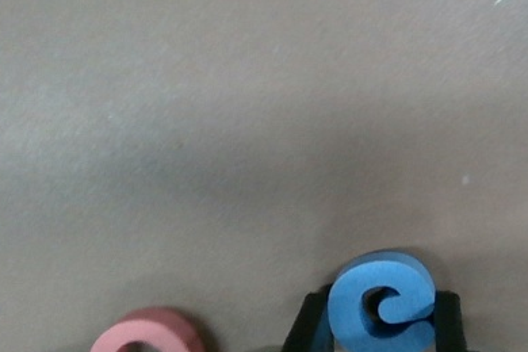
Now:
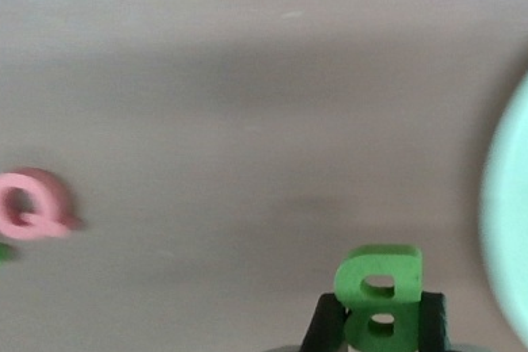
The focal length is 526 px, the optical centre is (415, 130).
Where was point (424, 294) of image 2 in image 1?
on the gripper
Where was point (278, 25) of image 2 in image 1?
[478, 24]
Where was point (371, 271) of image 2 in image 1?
moved
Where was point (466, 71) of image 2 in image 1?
out of view
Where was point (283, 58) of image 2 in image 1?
[492, 71]
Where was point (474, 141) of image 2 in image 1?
out of view
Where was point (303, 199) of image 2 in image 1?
out of view
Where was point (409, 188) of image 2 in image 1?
out of view
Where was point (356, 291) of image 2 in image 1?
moved
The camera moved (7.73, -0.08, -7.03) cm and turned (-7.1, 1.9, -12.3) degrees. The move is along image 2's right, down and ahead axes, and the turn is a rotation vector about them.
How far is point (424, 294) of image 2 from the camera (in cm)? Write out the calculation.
In image 1: it moves with the camera, so can't triangulate
Depth ≈ 15.3 cm
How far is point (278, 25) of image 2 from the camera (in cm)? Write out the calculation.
In image 1: (478, 24)
Lens distortion: small
Without the rotation = (478, 24) rotated by (7.1, -1.9, 12.3) degrees = (491, -30)
Disparity in x = 491 - 278 = 213 px
Pixels from centre = 491 - 415 = 76 px
Depth = (focal length × move right - pixels from centre × move ahead) / disparity = (526 × 7.73 - 76 × (-7.03)) / 213 = (4065.98 - (-534.28)) / 213 = 4600.26 / 213 = 21.6 cm
